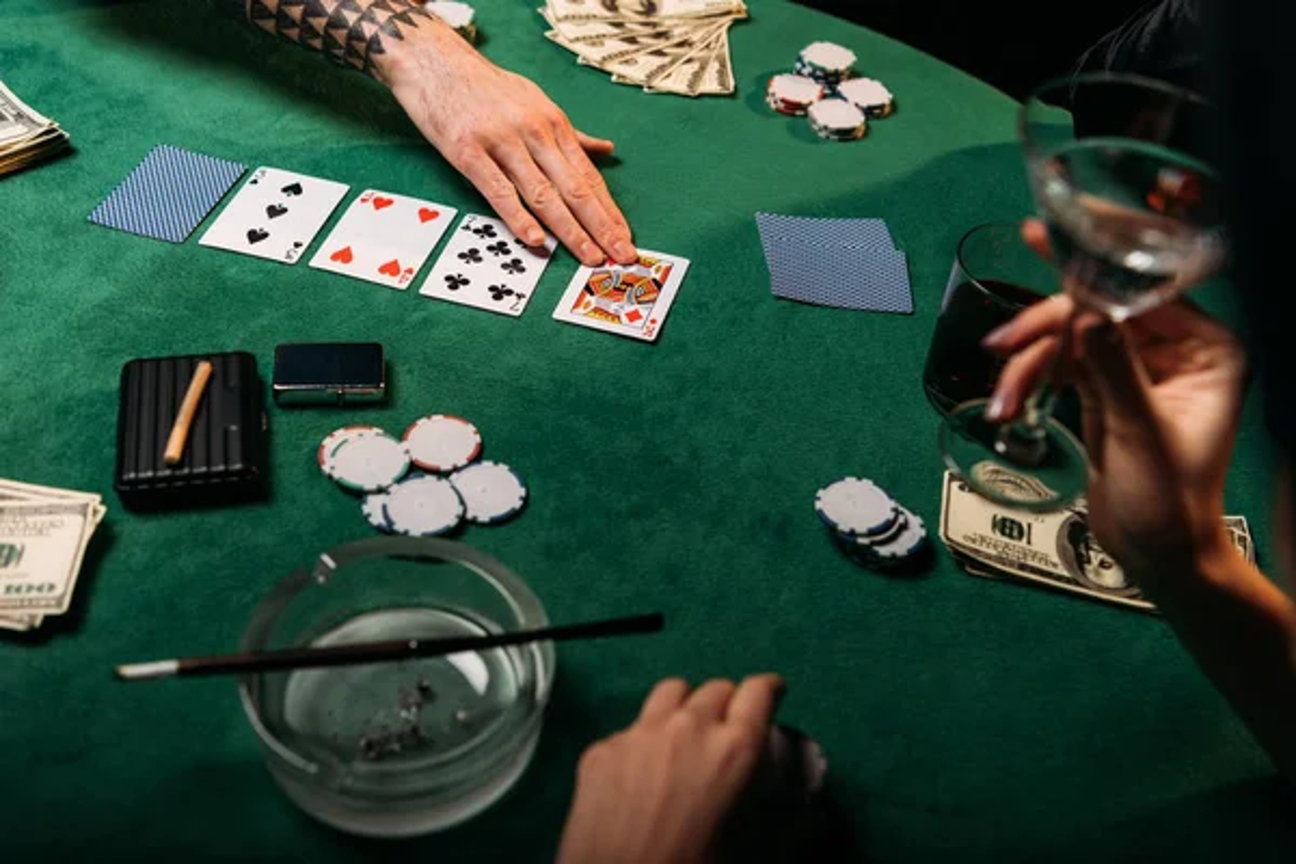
What's the 3D distance the glass ashtray at <402, 705> to the playing card at <167, 193>? (in inches)
=> 15.0 inches
Tell me the distance between the camera and the poker chip at <363, 459>. (in inches)
=> 32.5 inches
Could you estimate how far point <716, 508> is from the camera? (in inches)
=> 32.8 inches
distance camera the glass ashtray at <402, 705>
(in inches)
=> 28.4 inches
